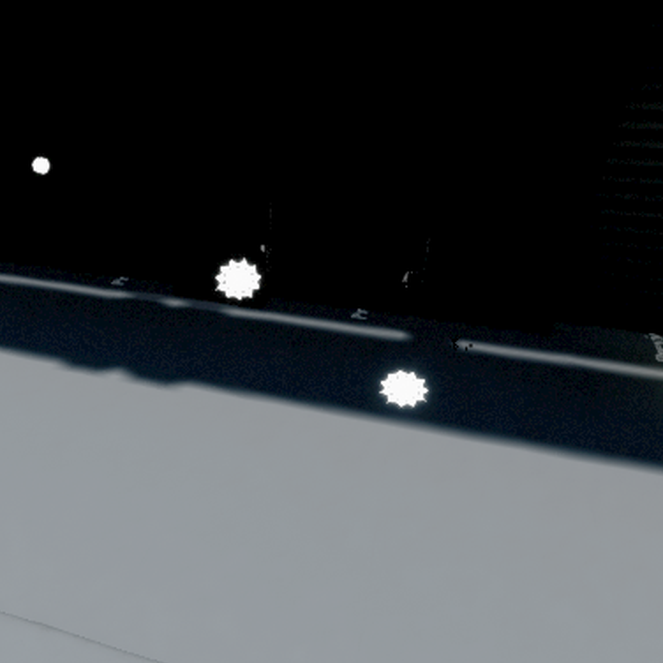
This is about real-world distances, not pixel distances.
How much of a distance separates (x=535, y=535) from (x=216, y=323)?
3.10 m

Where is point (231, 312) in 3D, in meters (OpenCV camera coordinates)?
(-1.00, -0.17, 5.40)

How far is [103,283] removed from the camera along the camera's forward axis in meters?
5.74

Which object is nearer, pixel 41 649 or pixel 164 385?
pixel 41 649

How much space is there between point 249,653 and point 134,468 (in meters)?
1.44

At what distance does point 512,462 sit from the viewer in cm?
402

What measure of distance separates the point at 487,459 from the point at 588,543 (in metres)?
0.76

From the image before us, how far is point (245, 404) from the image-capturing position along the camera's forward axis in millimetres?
4286

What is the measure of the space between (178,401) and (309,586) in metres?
1.80

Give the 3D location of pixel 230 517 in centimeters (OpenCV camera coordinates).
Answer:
(-64, 115, 341)

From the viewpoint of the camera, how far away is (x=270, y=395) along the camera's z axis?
440 centimetres

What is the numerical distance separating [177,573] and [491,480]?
209 cm

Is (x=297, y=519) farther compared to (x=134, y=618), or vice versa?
(x=297, y=519)

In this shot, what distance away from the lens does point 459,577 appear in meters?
3.25

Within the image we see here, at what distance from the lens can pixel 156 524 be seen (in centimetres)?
329

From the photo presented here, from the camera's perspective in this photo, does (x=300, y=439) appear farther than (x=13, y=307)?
No

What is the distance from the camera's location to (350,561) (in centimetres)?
324

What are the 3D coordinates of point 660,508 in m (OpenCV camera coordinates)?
(1.96, 1.09, 3.79)

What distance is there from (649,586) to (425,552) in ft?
3.82

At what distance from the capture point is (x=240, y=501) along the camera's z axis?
3520mm

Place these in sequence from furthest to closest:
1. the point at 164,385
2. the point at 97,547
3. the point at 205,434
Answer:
the point at 164,385, the point at 205,434, the point at 97,547

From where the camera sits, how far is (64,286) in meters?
5.62

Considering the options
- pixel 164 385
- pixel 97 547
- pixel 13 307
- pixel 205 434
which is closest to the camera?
pixel 97 547
